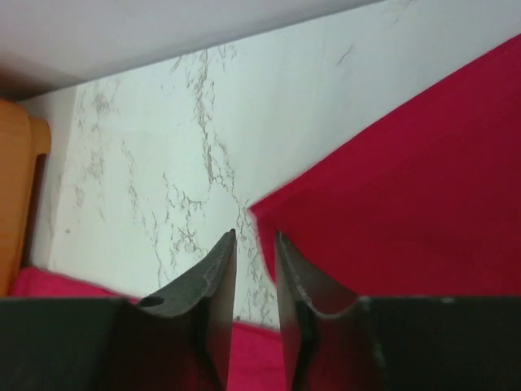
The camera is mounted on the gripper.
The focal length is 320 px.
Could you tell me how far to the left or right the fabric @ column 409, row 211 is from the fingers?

Just about 59mm to the right.

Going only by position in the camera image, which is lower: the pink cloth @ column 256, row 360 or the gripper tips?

In the camera image, the pink cloth @ column 256, row 360 appears lower than the gripper tips.

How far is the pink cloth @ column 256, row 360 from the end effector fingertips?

The gap is 78mm.

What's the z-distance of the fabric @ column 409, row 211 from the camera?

Approximately 120mm.

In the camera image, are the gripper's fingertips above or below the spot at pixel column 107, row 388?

The gripper's fingertips appear above the spot at pixel column 107, row 388 in the camera image.

